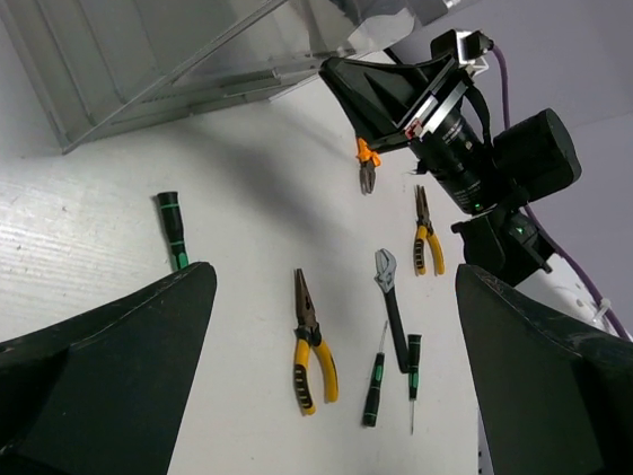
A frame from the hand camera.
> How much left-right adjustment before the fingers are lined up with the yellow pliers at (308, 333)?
Left: 1.7 inches
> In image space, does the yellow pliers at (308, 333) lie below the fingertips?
Yes
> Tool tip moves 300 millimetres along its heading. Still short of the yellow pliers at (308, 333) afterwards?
No
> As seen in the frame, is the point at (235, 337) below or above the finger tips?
Below
